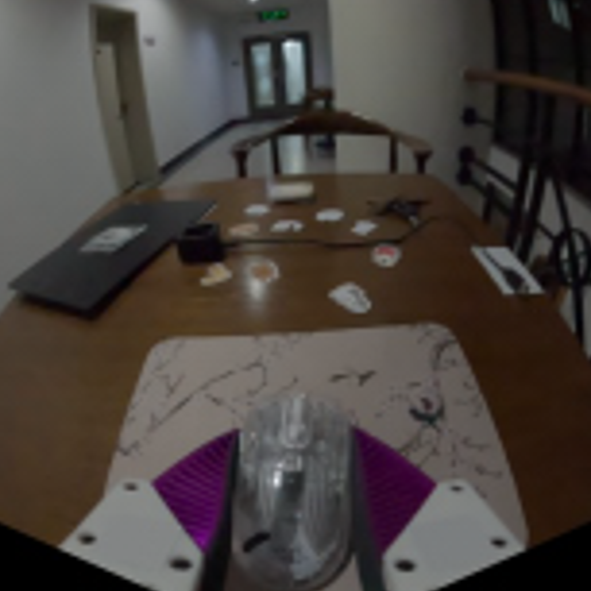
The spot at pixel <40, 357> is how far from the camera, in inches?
9.5 inches or so.
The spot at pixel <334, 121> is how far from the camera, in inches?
45.7 inches or so.
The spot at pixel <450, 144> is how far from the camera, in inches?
55.5 inches or so.
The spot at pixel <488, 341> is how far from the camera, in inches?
9.3 inches or so.
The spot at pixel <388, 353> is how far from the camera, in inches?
9.3 inches or so.
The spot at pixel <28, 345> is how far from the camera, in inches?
10.1 inches or so.
